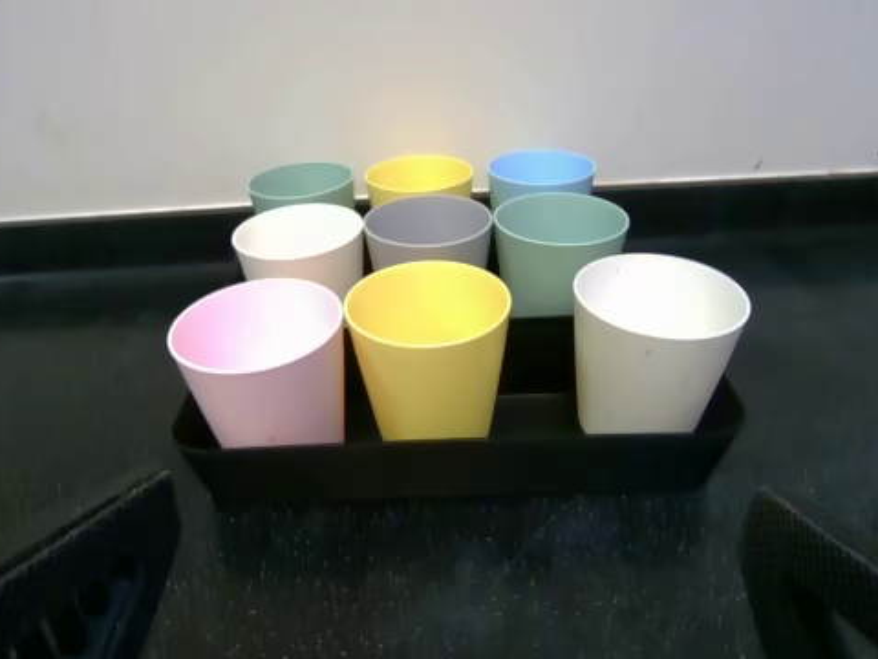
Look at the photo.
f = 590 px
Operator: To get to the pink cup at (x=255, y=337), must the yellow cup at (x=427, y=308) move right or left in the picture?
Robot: left
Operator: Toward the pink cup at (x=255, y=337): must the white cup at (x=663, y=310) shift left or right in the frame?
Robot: left
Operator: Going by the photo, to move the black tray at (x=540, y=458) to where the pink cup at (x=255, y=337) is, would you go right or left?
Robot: left
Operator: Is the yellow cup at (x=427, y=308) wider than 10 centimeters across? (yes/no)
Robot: no
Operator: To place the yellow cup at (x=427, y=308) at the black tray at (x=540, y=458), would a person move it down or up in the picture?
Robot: down
